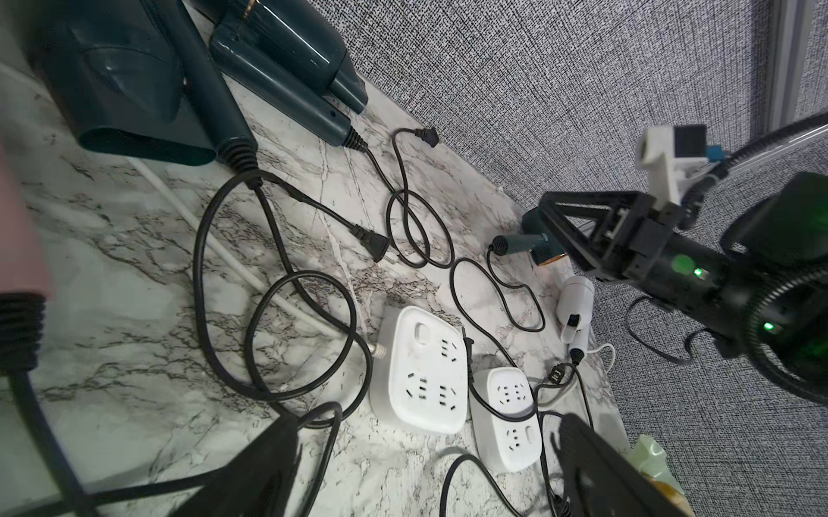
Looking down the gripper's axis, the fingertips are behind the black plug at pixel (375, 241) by 20.3 cm.
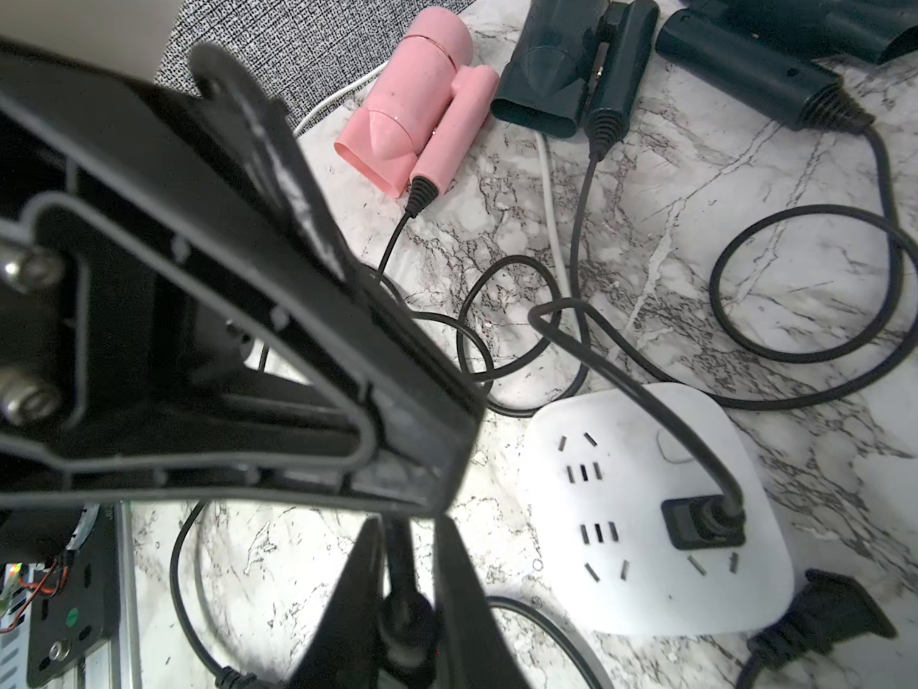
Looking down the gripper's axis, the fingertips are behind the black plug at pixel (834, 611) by 3.3 cm.
